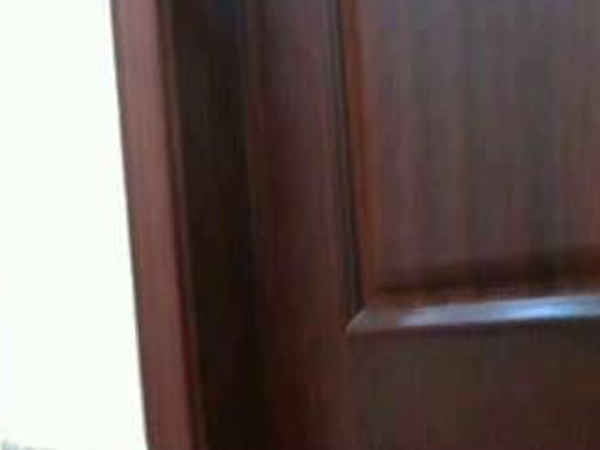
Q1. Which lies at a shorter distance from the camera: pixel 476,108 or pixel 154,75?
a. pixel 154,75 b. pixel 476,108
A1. b

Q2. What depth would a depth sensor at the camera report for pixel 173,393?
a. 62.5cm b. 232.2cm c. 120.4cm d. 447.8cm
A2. a

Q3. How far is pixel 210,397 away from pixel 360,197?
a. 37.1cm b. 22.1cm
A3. b

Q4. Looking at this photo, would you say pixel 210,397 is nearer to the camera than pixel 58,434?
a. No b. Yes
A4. b

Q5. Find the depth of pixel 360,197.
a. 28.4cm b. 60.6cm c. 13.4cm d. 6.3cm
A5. b

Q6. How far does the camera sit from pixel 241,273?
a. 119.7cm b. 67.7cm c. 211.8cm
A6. b

